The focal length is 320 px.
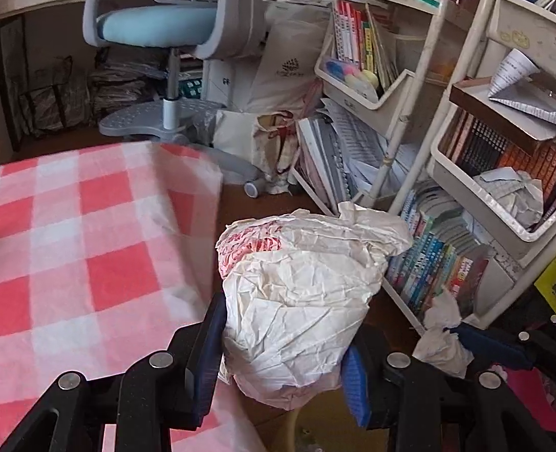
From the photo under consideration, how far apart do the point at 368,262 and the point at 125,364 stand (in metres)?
0.175

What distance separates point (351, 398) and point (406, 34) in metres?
0.929

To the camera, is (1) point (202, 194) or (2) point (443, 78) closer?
(1) point (202, 194)

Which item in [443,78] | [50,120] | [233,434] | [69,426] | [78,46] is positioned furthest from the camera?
[78,46]

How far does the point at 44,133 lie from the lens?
102.5cm

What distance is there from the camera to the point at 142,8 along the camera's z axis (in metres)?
0.489

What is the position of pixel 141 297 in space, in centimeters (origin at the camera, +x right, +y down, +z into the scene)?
(-10.2, 5.4, 21.7)

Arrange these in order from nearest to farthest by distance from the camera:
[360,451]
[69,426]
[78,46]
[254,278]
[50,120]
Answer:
[69,426]
[254,278]
[360,451]
[50,120]
[78,46]

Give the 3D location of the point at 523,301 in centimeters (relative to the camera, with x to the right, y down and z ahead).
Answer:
(56.9, 17.8, 55.3)

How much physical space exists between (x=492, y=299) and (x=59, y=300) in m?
0.855

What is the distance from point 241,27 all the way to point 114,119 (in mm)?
586

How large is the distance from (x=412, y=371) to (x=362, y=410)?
0.017m

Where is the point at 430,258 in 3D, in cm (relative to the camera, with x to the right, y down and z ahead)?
(33.6, 7.1, 63.5)

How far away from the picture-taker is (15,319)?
174 mm

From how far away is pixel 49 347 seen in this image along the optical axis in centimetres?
17.0

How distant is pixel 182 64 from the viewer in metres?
1.237

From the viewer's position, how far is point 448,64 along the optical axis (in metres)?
0.537

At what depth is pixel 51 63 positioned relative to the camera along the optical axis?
1.083m

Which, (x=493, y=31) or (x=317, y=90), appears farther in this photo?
(x=317, y=90)

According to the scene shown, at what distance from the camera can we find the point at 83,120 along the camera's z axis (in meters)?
1.110

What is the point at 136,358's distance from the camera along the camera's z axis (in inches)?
7.19

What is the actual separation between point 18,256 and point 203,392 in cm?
25.8

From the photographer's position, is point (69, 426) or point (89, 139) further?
point (89, 139)
